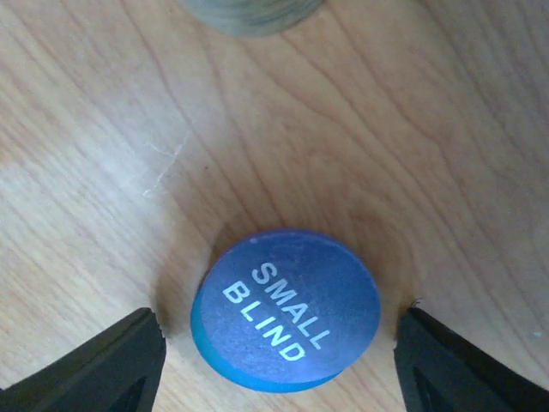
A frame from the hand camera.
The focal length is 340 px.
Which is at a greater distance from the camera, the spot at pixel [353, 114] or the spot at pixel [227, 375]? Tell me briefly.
The spot at pixel [227, 375], by depth.
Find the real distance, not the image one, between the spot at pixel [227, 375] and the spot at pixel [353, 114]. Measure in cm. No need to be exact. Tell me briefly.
Best guess: 8 centimeters.
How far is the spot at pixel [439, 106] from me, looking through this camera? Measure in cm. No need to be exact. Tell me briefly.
Its depth is about 7 centimeters.
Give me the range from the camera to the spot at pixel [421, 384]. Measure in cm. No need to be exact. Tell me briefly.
Close to 8 centimeters.
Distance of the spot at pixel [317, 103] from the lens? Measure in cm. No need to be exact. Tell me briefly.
Looks like 8 centimeters.
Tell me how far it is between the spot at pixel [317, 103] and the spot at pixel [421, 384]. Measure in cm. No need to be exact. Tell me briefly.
Roughly 7 centimeters.
